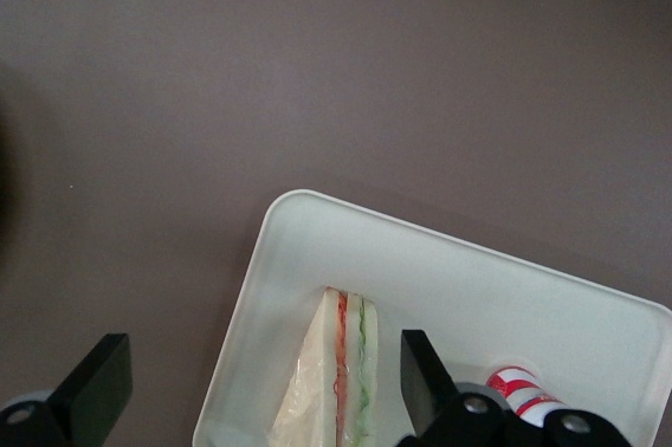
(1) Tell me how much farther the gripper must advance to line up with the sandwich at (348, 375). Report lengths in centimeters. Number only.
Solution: 17.3
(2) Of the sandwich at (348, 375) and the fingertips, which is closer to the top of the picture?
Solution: the fingertips
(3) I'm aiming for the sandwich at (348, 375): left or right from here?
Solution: right
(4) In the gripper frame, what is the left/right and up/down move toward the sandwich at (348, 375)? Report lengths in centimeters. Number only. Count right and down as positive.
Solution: 5.3, 13.9
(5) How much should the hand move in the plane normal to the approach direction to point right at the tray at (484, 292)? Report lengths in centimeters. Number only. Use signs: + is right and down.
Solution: 17.8, 9.4
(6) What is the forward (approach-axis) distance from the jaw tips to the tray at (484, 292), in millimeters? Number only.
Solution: 224
